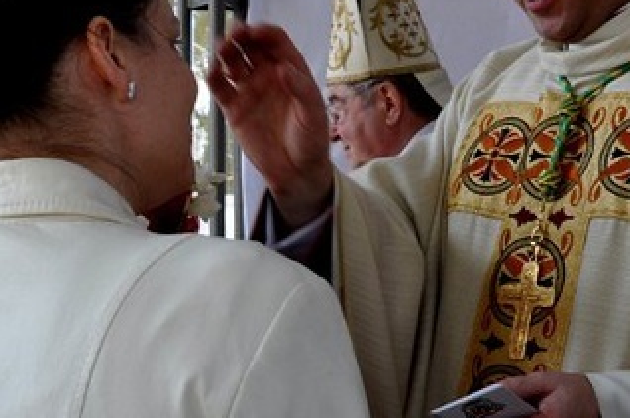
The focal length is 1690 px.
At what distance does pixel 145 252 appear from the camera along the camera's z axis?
1377 mm

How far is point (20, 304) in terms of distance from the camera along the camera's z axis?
1393 mm

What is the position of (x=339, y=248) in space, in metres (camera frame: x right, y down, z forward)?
(0.03, 0.05, 2.26)

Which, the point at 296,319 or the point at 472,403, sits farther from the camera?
the point at 472,403

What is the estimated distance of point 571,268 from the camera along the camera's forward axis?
2258 millimetres

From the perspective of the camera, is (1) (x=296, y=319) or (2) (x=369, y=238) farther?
(2) (x=369, y=238)

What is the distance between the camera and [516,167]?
239cm

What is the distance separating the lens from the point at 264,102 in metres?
2.13

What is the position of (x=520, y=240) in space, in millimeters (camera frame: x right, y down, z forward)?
(280, 43, 2332)

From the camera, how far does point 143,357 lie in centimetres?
132

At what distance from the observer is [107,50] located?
4.87 feet

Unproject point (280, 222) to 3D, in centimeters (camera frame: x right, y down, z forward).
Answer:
(-5, 2, 234)

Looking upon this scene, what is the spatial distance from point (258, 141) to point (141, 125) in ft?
2.19

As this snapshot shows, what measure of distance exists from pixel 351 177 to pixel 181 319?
1191 mm

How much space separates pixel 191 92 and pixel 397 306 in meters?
0.85

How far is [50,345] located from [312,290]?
0.71ft

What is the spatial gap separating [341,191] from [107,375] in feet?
3.23

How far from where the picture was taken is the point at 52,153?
1.47 metres

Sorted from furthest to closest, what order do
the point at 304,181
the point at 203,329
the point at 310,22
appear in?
the point at 310,22
the point at 304,181
the point at 203,329

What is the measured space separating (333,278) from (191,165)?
73 centimetres

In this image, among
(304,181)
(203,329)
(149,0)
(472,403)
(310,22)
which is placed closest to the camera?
(203,329)

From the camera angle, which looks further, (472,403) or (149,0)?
(472,403)

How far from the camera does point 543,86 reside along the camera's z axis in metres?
2.44
